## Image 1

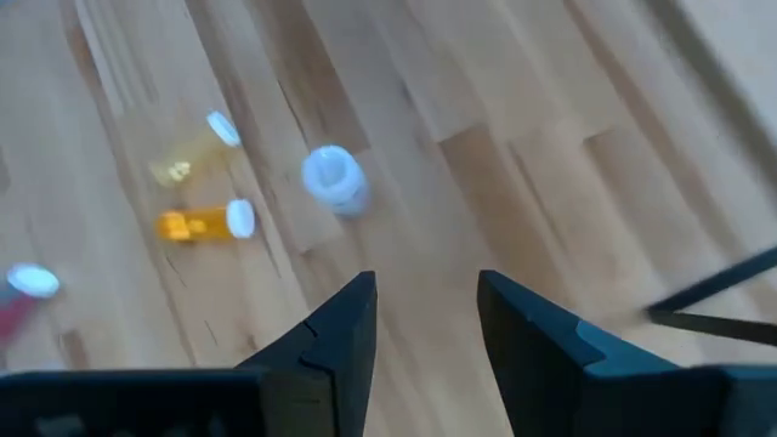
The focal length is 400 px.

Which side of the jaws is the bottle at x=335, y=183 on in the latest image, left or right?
Left.
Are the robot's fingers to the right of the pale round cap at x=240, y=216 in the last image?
Yes.
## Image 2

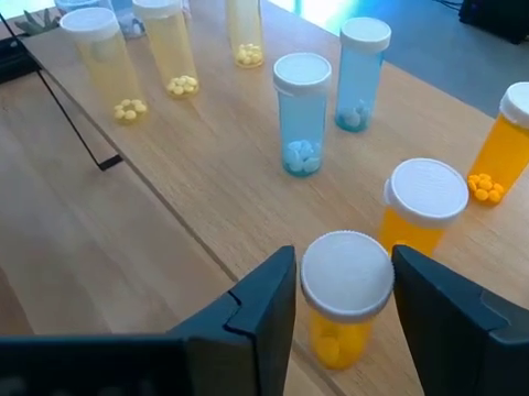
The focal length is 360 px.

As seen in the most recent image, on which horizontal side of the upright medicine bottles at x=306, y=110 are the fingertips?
Right.
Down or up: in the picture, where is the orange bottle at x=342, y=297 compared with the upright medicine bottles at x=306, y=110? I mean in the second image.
Down.
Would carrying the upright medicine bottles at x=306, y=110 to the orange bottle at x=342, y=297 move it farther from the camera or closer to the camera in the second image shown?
Closer.
